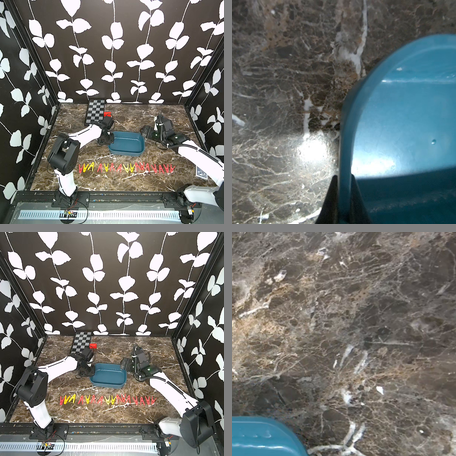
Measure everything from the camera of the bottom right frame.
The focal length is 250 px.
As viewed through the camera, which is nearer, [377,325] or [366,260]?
[377,325]

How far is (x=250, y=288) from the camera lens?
1.077 ft

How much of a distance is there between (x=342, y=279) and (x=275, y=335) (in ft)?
0.304

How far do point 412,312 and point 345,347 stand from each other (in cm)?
6.8

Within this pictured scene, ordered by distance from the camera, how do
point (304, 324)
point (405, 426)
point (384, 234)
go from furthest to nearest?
1. point (384, 234)
2. point (304, 324)
3. point (405, 426)

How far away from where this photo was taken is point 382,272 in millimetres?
308

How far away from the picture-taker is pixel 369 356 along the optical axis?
27.8 centimetres

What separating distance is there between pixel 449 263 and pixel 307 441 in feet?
0.683

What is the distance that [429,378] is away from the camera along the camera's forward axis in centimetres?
26.5

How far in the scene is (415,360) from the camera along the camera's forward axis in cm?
27.2

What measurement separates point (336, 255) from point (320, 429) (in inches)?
7.37

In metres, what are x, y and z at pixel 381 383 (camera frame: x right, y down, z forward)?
(0.033, 0.037, 0.267)

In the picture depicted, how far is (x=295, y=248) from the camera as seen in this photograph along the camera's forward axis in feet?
1.108

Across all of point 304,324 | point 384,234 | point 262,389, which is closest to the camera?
point 262,389

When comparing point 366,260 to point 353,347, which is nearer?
point 353,347

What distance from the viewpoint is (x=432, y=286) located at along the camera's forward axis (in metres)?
0.296

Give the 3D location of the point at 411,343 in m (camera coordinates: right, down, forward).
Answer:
(0.058, 0.003, 0.278)

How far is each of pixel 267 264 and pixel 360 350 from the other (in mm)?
165

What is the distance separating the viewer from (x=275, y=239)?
0.348 meters

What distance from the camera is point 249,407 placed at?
27.2 cm

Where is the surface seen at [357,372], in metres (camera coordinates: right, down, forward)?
(0.011, 0.028, 0.273)

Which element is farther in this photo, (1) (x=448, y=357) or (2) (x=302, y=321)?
(2) (x=302, y=321)

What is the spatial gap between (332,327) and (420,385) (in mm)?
100
